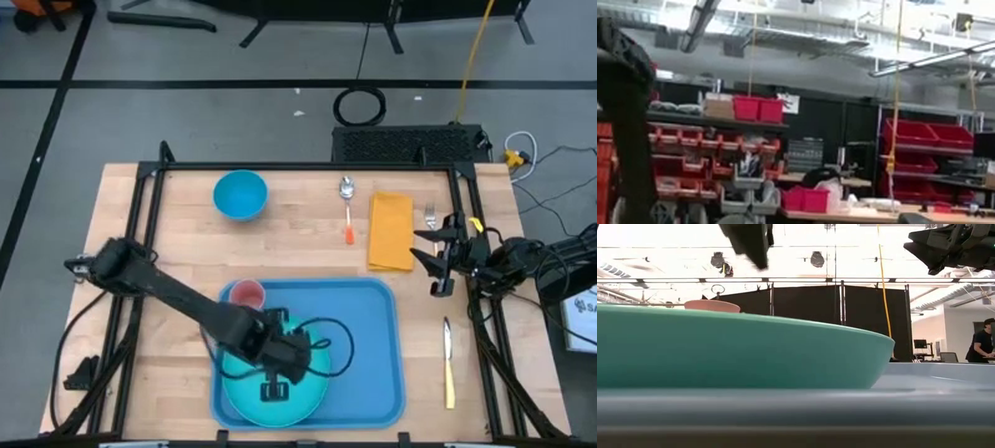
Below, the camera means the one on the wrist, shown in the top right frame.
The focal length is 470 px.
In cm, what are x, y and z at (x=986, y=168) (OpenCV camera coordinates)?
(148.3, 44.8, 366.3)

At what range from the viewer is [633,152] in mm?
654

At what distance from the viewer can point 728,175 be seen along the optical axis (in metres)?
2.345

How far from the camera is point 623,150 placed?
0.652 m

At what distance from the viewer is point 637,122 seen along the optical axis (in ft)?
2.099

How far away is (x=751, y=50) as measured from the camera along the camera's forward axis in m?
5.222

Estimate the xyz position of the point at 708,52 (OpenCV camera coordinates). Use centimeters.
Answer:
(-97.8, -65.2, 518.2)

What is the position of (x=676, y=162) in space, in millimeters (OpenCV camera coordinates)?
(-615, 263, 2352)

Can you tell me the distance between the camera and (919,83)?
537.3 centimetres

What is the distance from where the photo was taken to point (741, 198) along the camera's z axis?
232.8cm

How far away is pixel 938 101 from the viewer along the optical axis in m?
5.358

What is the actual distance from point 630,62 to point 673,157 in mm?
1821

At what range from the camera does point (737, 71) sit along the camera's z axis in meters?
5.162

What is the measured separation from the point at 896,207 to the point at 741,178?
1038mm

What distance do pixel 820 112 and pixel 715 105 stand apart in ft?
7.441
